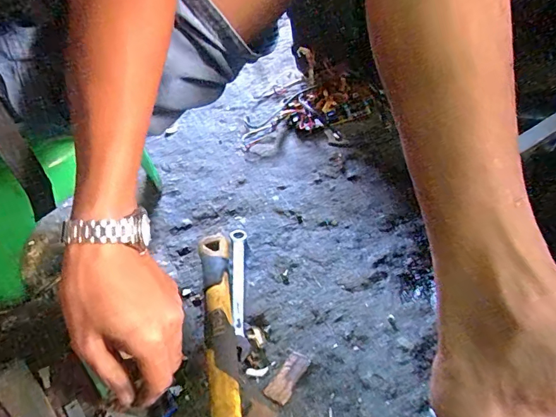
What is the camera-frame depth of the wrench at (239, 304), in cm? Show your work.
Edges: (238, 229), (243, 363)
Actual size parallel to the image plane ≈ 14.5 cm
Apparent size = √((243 - 238)² + (363 - 229)²) = 134 px
Focal length ≈ 420 px
Depth = focal length × actual size / apparent size = 420 × 14.5 / 134 = 45.4 cm
